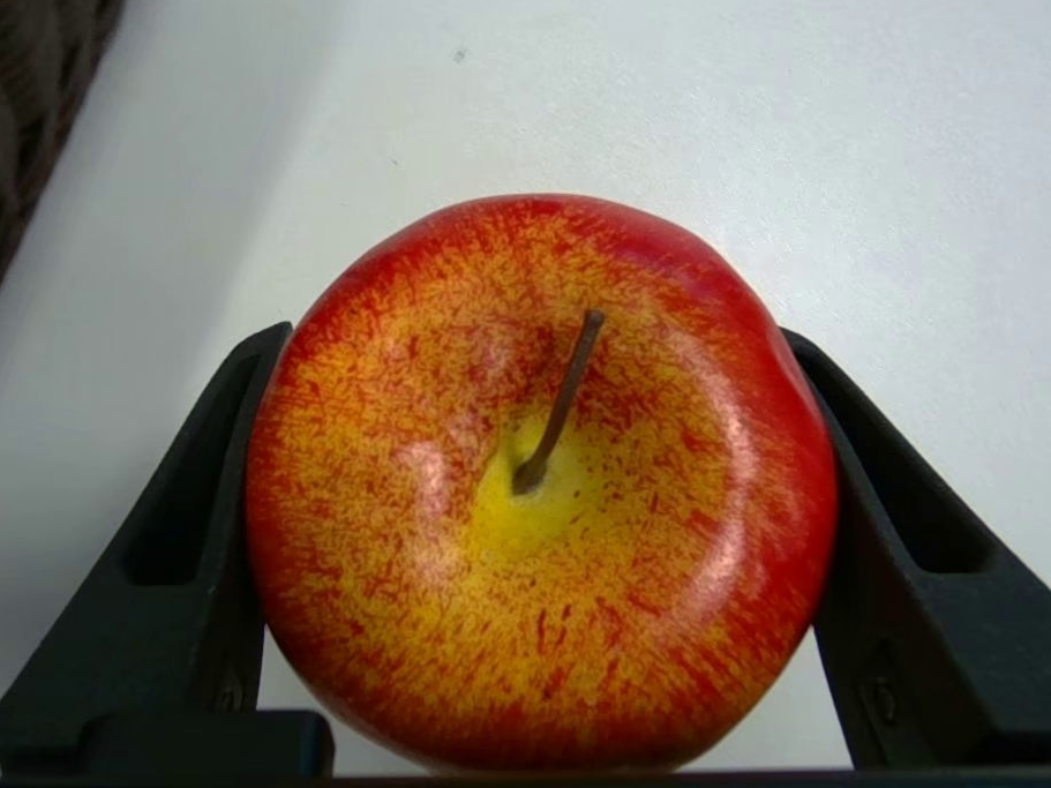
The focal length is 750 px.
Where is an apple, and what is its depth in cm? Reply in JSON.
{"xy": [545, 616], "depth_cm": 7.3}
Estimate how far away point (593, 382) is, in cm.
8.1
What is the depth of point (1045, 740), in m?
0.060
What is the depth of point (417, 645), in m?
0.073
